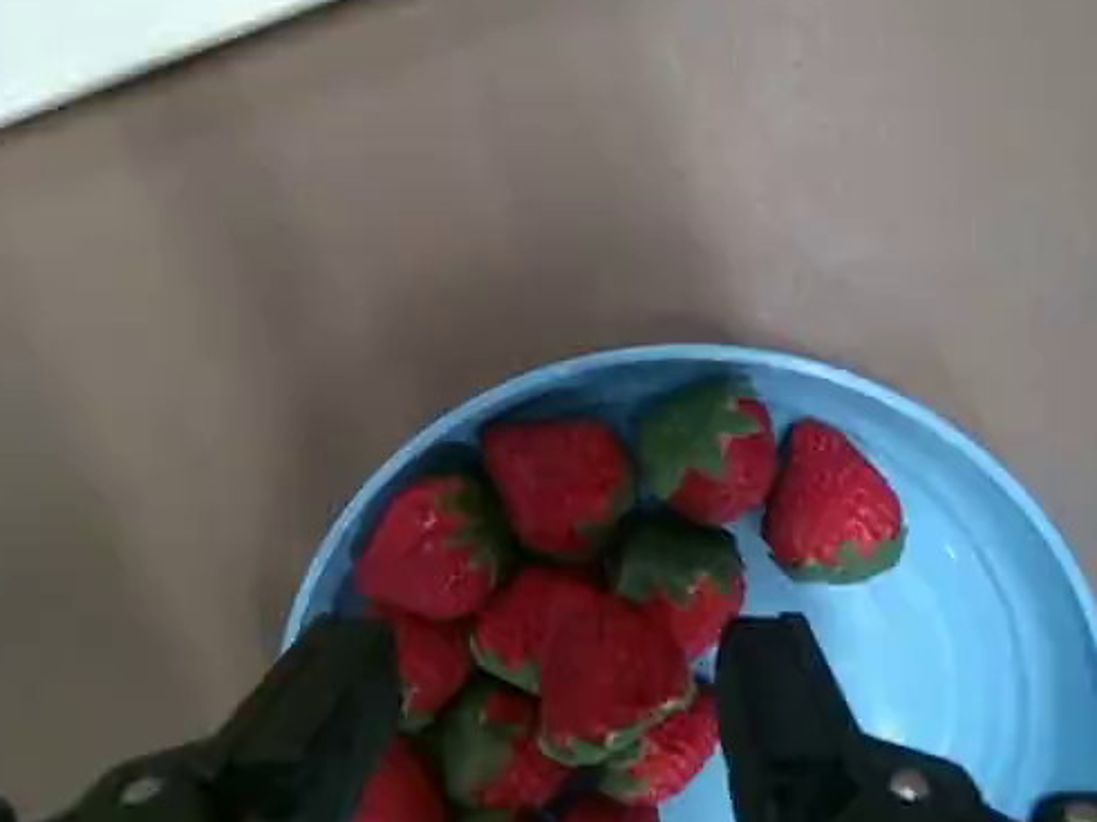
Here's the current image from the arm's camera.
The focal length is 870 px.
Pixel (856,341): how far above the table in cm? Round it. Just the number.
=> 0
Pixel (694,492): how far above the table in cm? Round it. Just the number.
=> 3
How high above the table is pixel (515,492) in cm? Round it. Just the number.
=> 3
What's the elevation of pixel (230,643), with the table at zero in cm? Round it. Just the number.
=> 0
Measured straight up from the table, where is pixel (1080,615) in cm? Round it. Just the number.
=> 3
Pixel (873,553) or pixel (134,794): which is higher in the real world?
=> pixel (134,794)
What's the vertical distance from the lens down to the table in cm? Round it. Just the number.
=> 21
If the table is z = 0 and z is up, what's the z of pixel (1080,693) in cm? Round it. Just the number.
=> 2
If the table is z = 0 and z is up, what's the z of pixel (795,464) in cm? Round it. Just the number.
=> 2
